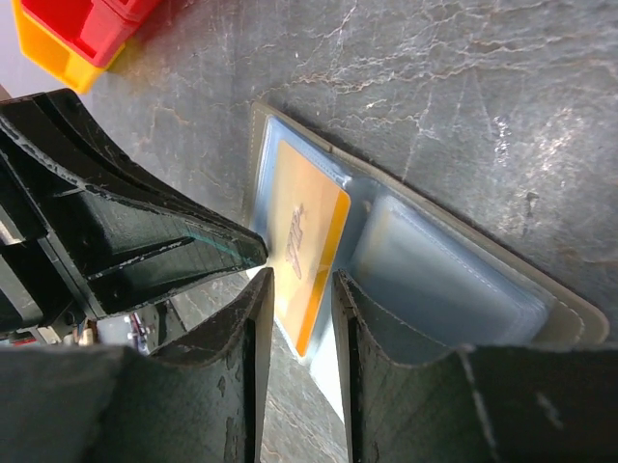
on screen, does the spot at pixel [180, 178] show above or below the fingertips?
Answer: above
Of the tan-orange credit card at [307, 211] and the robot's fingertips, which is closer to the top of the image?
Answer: the tan-orange credit card at [307, 211]
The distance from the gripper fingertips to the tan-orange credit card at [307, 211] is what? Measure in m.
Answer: 0.03 metres
